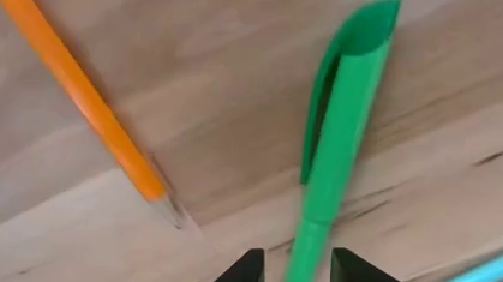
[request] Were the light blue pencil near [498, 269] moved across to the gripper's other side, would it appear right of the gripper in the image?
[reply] no
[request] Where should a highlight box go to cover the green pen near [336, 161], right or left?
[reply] right
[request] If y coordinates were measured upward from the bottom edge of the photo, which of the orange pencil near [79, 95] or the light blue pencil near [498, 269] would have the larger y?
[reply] the orange pencil
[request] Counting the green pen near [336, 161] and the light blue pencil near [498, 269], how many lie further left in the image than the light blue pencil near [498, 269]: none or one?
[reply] one
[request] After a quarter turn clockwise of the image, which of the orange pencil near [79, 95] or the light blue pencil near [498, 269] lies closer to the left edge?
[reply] the light blue pencil
